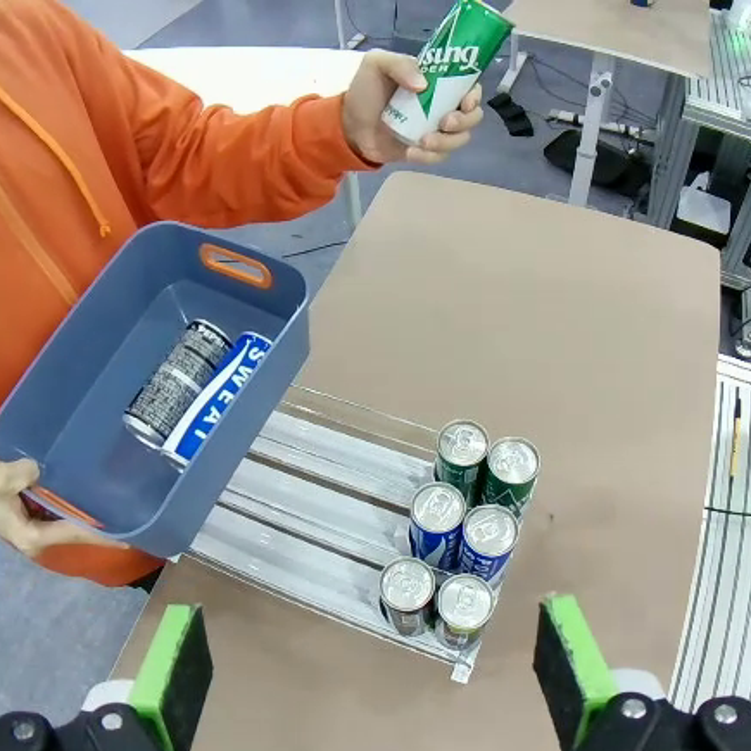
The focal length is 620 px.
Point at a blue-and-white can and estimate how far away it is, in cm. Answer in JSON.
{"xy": [437, 508], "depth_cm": 57.0}
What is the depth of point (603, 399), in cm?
78.7
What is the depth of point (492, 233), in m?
0.963
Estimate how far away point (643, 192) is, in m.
2.323
